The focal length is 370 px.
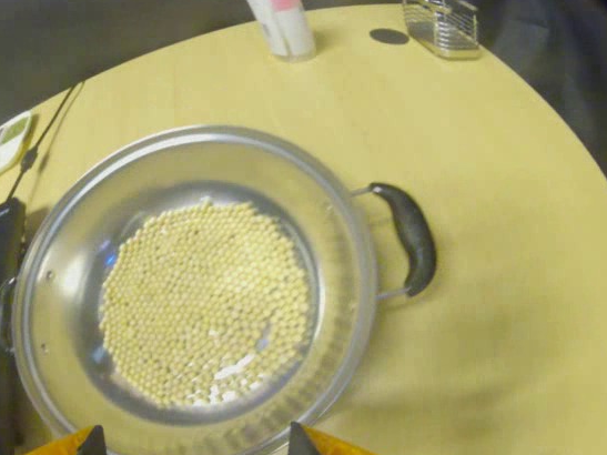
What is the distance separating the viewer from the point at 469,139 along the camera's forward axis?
0.335 metres

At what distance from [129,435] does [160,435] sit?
0.079 feet

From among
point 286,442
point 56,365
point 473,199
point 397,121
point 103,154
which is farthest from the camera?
point 103,154

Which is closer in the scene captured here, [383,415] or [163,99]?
[383,415]

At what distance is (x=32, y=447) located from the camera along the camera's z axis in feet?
0.707

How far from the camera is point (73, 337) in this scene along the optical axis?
9.60 inches

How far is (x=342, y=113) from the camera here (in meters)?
0.368

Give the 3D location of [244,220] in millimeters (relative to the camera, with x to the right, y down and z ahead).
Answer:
(-50, -7, 306)

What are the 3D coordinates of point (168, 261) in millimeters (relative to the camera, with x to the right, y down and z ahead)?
(-119, 33, 298)

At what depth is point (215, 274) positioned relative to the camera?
285mm

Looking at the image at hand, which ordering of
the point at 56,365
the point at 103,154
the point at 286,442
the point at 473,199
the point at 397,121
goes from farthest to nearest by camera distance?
the point at 103,154 → the point at 397,121 → the point at 473,199 → the point at 56,365 → the point at 286,442

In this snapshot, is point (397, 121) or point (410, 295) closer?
point (410, 295)

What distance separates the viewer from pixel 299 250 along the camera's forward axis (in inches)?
11.12

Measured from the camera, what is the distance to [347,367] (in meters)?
0.181

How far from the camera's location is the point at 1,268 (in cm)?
27.0

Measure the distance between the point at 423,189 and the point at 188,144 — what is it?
0.206m

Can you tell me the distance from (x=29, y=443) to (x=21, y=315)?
18.2 cm

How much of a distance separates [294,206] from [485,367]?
0.665ft

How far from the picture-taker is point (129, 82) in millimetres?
482

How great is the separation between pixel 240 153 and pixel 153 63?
1.257 feet

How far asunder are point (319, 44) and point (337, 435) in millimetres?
510

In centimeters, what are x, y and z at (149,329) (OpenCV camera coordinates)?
(-12.8, 9.7, 26.8)

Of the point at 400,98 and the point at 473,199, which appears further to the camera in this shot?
the point at 400,98
